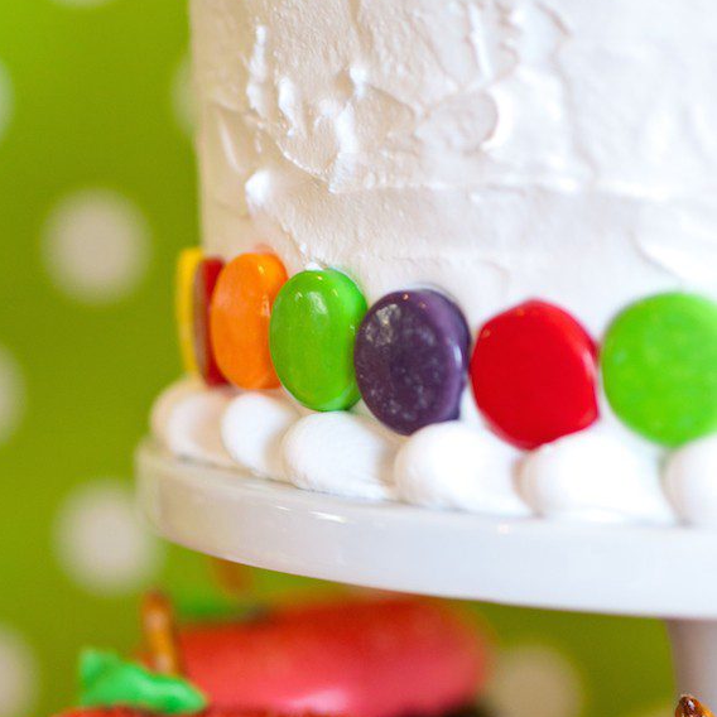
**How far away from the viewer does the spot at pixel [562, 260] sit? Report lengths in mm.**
Roughly 282 mm.

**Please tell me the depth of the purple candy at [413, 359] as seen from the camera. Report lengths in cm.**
Roughly 29.0 cm.

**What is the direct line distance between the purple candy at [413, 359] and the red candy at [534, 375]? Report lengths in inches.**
Roughly 0.7 in.

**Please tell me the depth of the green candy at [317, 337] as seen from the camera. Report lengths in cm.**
Roughly 30.1 cm.

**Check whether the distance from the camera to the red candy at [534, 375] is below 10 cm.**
No.

